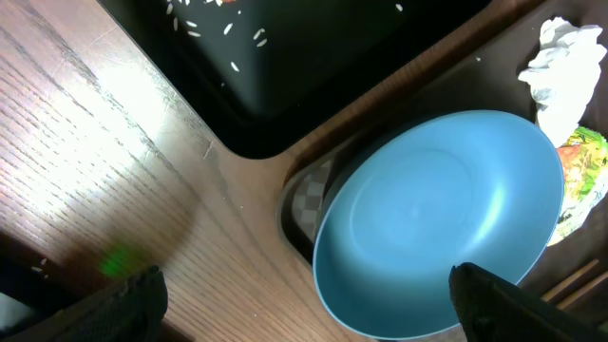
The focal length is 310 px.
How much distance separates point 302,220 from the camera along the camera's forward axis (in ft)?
0.83

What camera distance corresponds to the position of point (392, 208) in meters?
0.26

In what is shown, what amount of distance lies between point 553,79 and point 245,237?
0.26 m

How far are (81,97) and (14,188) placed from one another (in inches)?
3.09

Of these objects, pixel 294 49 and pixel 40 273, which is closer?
pixel 294 49

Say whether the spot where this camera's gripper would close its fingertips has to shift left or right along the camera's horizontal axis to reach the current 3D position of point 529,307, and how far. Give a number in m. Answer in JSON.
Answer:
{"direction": "right", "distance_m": 0.050}

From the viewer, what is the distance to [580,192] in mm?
262

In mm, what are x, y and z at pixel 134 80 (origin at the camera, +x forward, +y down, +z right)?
(188, -56, -105)

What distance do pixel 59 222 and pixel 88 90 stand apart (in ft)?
0.33

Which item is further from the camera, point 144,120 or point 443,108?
point 443,108

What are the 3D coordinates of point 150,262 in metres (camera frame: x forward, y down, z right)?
(0.242, 0.072, -0.123)

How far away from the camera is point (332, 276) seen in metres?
0.25

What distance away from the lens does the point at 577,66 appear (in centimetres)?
22.3

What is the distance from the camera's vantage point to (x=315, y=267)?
0.696ft

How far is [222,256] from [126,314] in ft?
0.59

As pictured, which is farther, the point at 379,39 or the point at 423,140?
the point at 423,140

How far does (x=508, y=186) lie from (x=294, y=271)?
0.20 m

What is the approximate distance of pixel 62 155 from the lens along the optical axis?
7.75 inches

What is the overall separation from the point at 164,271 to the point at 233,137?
13.5 centimetres

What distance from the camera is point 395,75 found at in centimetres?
22.1

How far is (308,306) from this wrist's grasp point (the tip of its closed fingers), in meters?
0.23

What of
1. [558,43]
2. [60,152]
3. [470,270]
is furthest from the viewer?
[558,43]

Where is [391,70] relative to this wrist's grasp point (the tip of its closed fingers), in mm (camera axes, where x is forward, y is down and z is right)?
(84, -92, 51)

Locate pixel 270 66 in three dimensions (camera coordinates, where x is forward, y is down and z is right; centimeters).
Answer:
(19.8, -6.7, -2.3)

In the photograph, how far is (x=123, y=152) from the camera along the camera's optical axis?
204 millimetres

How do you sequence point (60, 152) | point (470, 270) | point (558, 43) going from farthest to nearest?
point (558, 43) > point (60, 152) > point (470, 270)

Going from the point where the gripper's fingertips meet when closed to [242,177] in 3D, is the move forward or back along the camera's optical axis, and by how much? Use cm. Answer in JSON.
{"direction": "forward", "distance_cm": 13.3}
